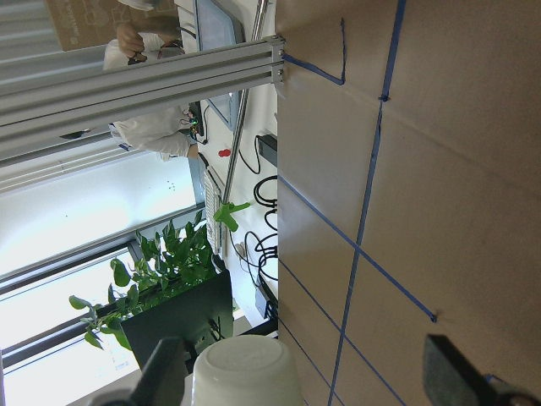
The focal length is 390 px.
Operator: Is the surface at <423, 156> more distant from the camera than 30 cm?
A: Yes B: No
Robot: A: Yes
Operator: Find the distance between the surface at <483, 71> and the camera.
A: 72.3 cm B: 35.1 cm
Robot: B: 35.1 cm
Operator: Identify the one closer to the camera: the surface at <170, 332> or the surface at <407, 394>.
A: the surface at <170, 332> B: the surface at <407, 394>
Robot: B: the surface at <407, 394>
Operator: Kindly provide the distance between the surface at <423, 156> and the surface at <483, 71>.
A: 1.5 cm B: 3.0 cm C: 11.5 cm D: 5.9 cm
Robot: C: 11.5 cm
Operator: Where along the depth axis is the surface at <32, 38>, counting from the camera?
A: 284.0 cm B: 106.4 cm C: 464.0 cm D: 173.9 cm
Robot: A: 284.0 cm
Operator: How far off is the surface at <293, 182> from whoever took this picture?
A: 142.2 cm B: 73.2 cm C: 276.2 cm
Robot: B: 73.2 cm
